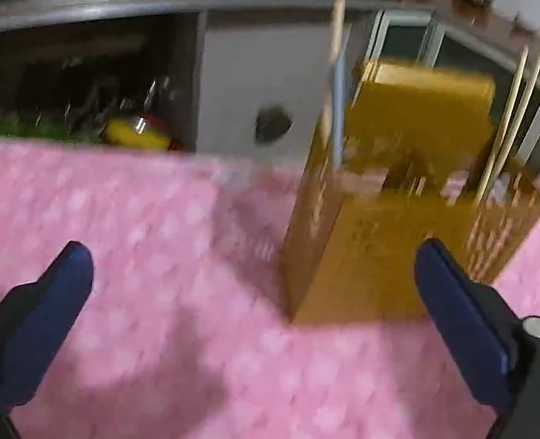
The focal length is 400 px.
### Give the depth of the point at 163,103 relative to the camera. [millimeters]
1166 millimetres

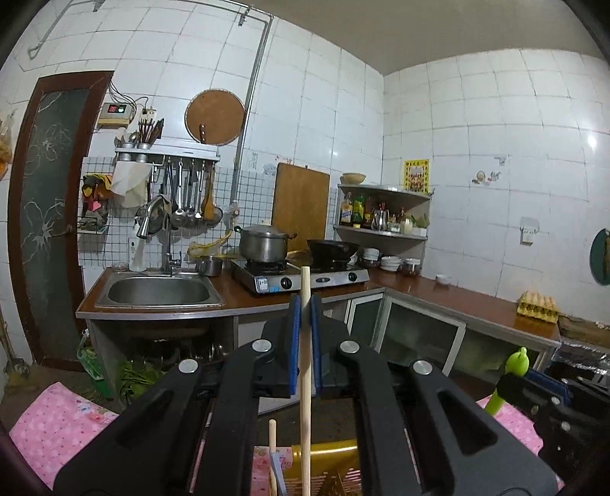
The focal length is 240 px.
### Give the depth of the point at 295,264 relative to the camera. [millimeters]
1295 millimetres

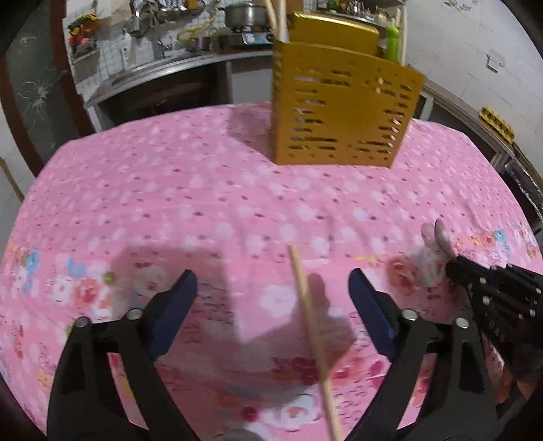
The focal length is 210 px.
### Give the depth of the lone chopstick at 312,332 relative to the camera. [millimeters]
120 millimetres

